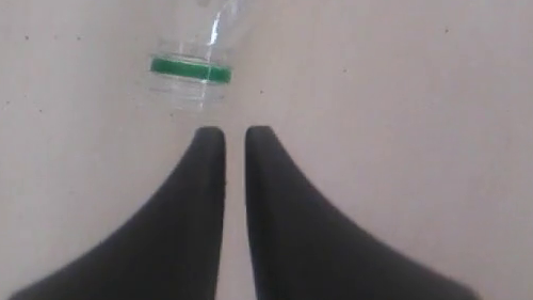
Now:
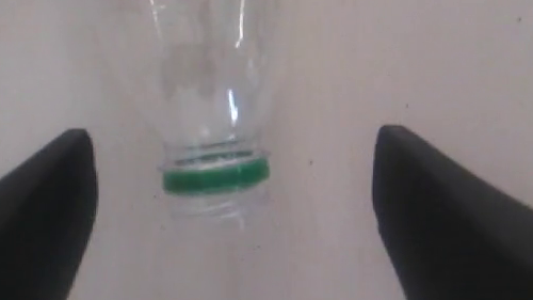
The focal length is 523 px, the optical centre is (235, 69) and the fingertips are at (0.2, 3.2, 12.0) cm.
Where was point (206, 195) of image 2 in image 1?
[180, 79]
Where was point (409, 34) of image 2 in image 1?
[361, 22]
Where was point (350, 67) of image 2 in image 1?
[310, 32]
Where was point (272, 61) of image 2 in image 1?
[252, 6]
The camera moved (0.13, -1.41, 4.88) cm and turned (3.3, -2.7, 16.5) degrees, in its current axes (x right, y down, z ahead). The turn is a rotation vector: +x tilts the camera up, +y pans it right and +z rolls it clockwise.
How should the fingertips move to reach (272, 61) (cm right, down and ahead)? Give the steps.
Same point in image 1: (252, 6)
Lens distortion: small
With the camera's turn undone = (252, 6) rotated by (-3.3, 2.7, -16.5) degrees = (262, 30)
Shift in y = 30 - 61 = -31 px
Pixels from centre = 30 - 69 = -39 px
Depth = (focal length × move down - pixels from centre × move ahead) / shift = (523 × (-1.41) - (-39) × 4.88) / (-31) = (-737.43 - (-190.32)) / (-31) = -547.11 / (-31) = 17.6 cm
Right of the camera = (x - centre x) × depth / focal length = (272 - 235) × 17.6 / 523 = 1.2 cm
Down from the camera = (y - centre y) × depth / focal length = (61 - 69) × 17.6 / 523 = -0.3 cm
From the fingertips = (right, down, depth) - fingertips = (1.2, -0.3, 17.6) - (0.2, 3.2, 12.0) = (1.0, -3.5, 5.6) cm
Would closing now pinch that exact spot? no
